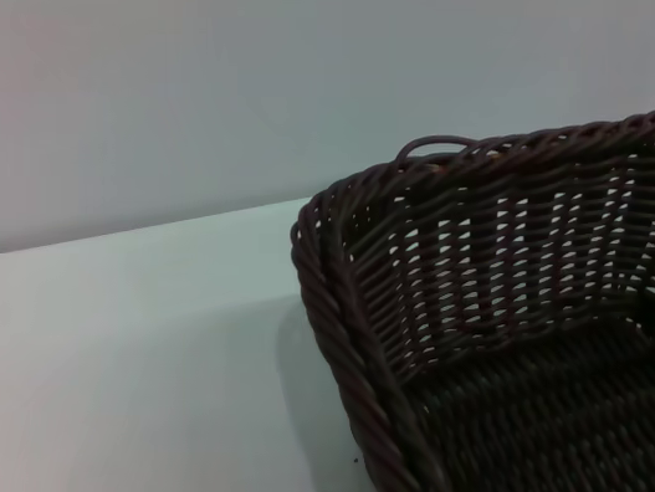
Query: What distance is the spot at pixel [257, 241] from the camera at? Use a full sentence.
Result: The camera depth at the spot at pixel [257, 241] is 0.403 m.
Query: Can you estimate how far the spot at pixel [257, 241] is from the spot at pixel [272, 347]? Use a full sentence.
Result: The straight-line distance between the spot at pixel [272, 347] and the spot at pixel [257, 241] is 0.077 m.
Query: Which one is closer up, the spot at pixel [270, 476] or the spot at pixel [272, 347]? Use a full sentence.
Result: In the depth comparison of the spot at pixel [270, 476] and the spot at pixel [272, 347], the closer one is the spot at pixel [270, 476].
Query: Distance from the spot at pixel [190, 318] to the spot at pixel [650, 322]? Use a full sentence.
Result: The real-world distance between the spot at pixel [650, 322] and the spot at pixel [190, 318] is approximately 0.211 m.
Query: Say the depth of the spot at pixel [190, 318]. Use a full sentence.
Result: Relative to the camera, the spot at pixel [190, 318] sits at a depth of 0.359 m.
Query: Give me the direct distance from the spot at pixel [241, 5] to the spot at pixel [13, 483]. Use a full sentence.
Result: The spot at pixel [13, 483] lies at a distance from the spot at pixel [241, 5] of about 0.230 m.
